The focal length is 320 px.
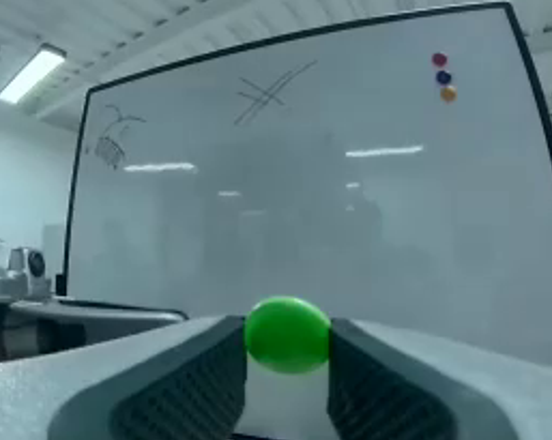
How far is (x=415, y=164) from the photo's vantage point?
1.871ft

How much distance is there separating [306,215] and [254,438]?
1.524 feet

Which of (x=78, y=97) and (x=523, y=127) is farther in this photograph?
(x=78, y=97)

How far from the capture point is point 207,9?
6.236 feet

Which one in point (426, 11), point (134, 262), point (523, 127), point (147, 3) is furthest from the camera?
point (147, 3)

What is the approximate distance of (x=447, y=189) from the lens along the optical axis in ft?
1.796

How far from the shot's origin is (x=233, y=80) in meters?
0.722

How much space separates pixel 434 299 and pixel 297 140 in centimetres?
40.4

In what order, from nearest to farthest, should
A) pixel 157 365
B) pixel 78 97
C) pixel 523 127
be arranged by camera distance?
pixel 157 365
pixel 523 127
pixel 78 97

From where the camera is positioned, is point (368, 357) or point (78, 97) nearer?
point (368, 357)

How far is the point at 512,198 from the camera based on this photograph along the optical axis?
0.506 meters

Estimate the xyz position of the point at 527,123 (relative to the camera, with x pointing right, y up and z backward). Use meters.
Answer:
(0.477, 0.166, -0.499)

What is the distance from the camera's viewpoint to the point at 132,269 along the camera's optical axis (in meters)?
0.765

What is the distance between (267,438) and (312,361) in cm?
64.0

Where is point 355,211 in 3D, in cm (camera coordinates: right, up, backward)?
(14.9, 1.4, -60.3)

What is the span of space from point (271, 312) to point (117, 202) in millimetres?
811

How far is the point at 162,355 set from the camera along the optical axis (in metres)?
0.085

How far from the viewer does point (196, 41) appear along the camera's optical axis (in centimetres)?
239.4

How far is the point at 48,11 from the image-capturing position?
6.050 ft

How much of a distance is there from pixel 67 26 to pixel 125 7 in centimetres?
59.3

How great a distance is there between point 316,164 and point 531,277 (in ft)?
1.487

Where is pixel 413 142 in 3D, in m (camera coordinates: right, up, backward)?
(0.263, 0.142, -0.574)

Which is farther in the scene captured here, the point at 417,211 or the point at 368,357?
the point at 417,211
